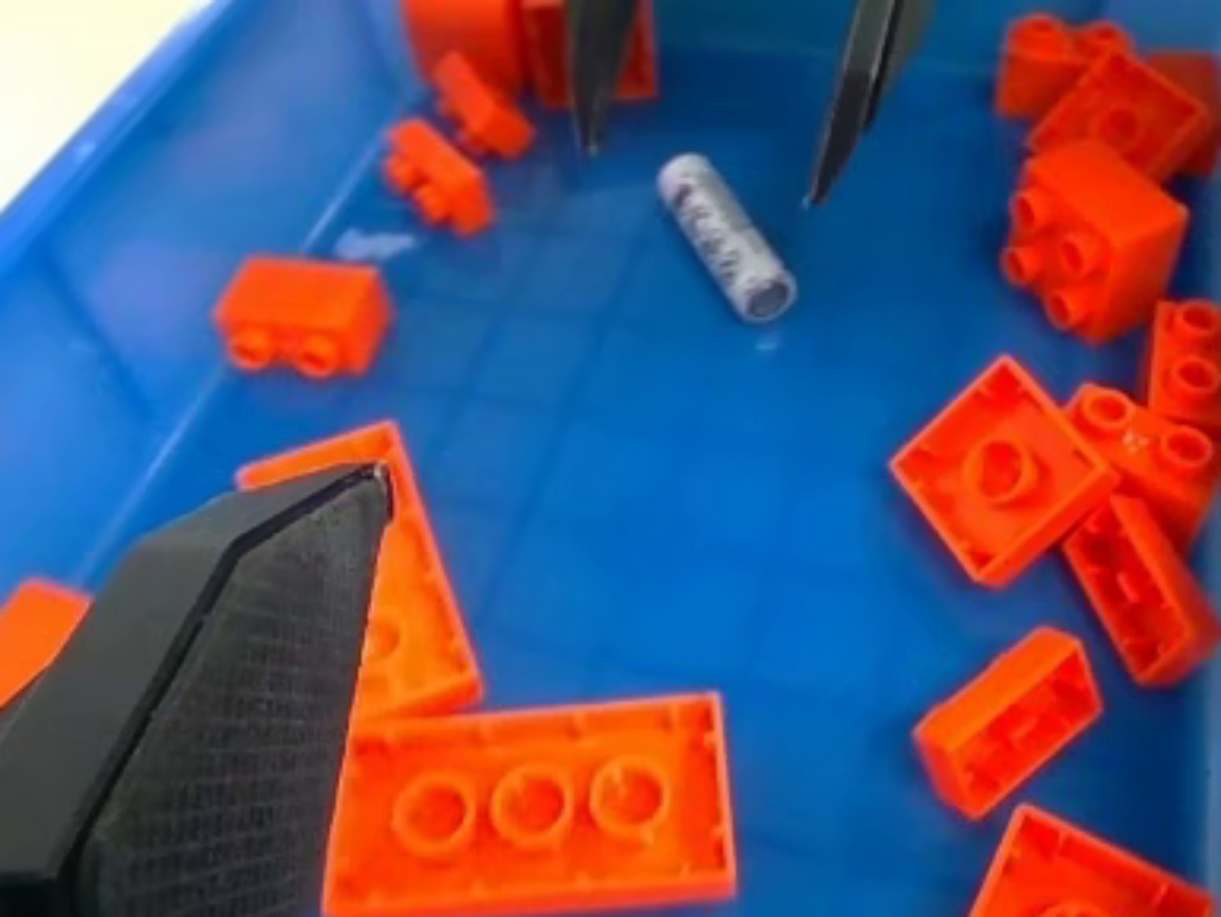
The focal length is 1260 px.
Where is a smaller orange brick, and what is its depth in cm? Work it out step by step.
Pixel: (991, 734)
Endpoints: (933, 783), (1083, 656)
Size in pixels = sqrt((1083 - 933)^2 + (783 - 656)^2) = 197 px
Real size ≈ 3.2 cm
Depth = focal length * real size / size in pixels = 1260 * 3.2 / 197 = 20.5 cm
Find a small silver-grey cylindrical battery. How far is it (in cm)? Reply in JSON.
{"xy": [750, 274], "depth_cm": 26.2}
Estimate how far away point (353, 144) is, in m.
0.30
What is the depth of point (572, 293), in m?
0.28
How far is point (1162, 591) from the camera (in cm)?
20.4
